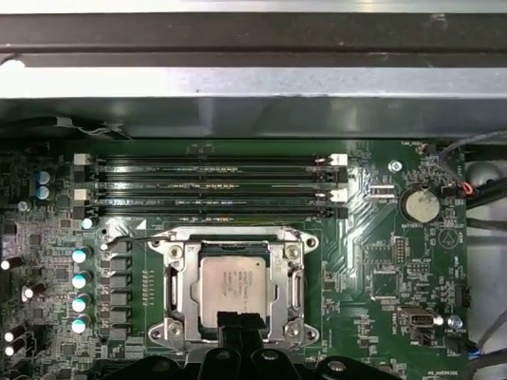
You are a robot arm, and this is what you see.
Can you estimate how wide the round coin battery seen at 420,206 actually is? (Unit: cm) The true width of the round coin battery seen at 420,206 is 2.3 cm.
how far away is the green board seen at 382,261 from the cpu cover seen at 178,290
(Unit: cm) The straight-line distance between the cpu cover seen at 178,290 and the green board seen at 382,261 is 12.5 cm.
what is distance of the cpu cover seen at 178,290 to the camera
(Unit: cm) The camera sees the cpu cover seen at 178,290 at a depth of 22.2 cm.
